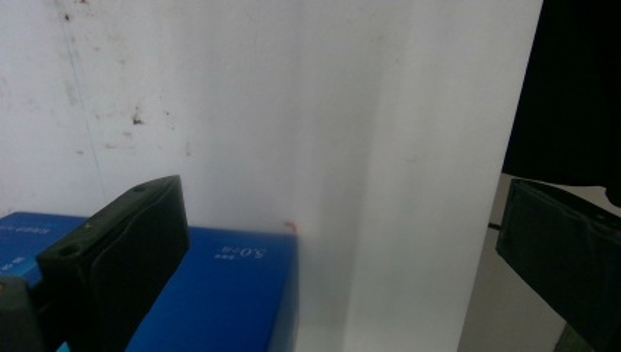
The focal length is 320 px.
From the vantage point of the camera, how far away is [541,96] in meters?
0.308

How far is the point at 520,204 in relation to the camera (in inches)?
3.27

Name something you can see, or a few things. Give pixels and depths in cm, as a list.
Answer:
- blue box (221, 294): 18.7 cm

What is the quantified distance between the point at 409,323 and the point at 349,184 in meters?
0.140

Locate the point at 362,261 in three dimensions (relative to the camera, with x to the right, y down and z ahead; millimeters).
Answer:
(41, 68, 254)

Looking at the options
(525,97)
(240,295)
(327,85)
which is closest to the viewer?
(240,295)

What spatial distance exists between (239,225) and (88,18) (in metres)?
0.173

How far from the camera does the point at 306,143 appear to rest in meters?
0.223

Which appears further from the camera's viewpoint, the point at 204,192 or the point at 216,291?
the point at 204,192

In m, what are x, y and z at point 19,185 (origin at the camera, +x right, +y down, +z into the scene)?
(-0.238, 0.007, 0.258)

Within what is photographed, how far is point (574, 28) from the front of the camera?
282 mm

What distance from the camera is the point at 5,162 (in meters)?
0.251

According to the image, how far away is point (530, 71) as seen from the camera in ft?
1.001

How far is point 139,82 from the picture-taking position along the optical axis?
8.58 inches

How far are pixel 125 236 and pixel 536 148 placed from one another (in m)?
0.393

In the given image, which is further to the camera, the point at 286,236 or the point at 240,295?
the point at 286,236

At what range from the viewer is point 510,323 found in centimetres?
111.0
